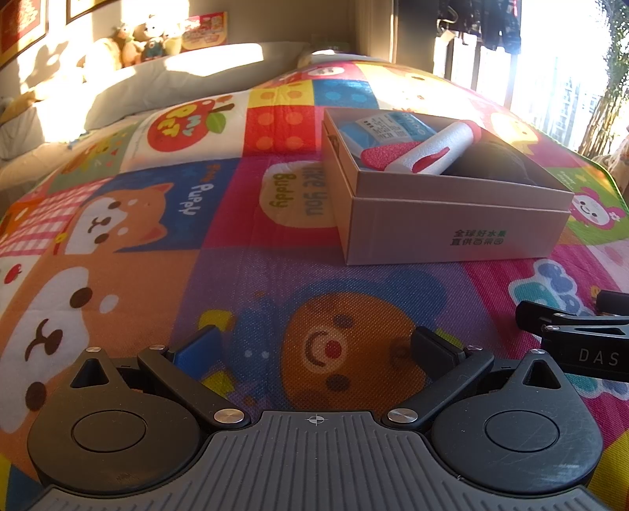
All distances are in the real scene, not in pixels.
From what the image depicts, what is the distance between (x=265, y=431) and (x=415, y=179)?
0.151m

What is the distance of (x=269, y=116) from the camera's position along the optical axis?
382 mm

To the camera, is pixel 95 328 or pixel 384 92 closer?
pixel 95 328

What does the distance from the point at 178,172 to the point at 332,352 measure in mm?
302

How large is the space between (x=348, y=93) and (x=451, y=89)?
0.231 meters

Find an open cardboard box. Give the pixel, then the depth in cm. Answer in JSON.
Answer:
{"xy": [456, 232], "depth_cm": 18.4}

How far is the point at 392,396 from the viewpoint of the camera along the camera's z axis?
0.423ft

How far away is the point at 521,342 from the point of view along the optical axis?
0.147 m

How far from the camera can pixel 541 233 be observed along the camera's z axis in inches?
7.47

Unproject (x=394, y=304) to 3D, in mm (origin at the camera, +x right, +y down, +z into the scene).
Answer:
(48, 28, 174)

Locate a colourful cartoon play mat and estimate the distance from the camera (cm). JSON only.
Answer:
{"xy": [197, 236], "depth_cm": 22.6}

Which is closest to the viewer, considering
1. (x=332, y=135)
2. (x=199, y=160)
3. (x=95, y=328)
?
(x=95, y=328)

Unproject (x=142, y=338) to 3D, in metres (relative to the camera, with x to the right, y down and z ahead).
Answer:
(-0.103, 0.047, 0.149)

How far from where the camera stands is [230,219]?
0.244 meters

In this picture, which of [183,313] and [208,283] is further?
[208,283]

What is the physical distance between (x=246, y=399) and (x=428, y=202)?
0.490ft

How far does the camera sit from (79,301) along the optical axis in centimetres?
16.6

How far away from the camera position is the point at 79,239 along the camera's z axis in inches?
8.86

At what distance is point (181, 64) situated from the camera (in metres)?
1.073
